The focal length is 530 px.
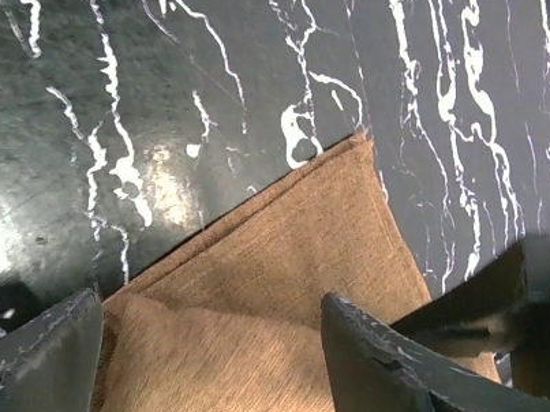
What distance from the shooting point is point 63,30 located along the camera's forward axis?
0.177 meters

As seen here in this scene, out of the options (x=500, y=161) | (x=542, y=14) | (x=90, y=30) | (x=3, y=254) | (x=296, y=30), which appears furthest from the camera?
(x=542, y=14)

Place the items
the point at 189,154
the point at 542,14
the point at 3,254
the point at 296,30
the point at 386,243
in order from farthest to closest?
the point at 542,14 → the point at 386,243 → the point at 296,30 → the point at 189,154 → the point at 3,254

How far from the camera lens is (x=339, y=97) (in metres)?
0.271

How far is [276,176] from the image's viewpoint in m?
0.240

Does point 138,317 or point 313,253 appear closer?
point 138,317

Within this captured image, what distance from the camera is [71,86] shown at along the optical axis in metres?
0.178

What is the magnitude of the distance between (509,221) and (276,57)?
230mm

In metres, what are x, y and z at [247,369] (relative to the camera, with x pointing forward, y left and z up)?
(0.182, 0.010, -0.057)

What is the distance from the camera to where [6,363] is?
0.278 feet

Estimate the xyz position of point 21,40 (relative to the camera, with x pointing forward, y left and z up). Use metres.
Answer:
(0.168, 0.082, 0.054)

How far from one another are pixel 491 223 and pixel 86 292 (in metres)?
0.303

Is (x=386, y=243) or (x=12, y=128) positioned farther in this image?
(x=386, y=243)

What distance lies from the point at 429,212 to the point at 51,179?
0.221 metres

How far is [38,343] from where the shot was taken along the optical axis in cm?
9.6

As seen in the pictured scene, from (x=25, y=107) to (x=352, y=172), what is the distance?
6.33 inches

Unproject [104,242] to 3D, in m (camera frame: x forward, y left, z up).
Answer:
(0.184, 0.061, -0.013)

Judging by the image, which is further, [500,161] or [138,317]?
[500,161]

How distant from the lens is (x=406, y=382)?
0.295ft

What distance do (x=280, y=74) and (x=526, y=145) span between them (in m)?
0.241

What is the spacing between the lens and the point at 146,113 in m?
0.197

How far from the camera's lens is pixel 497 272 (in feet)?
0.589

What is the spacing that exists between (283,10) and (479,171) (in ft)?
0.602
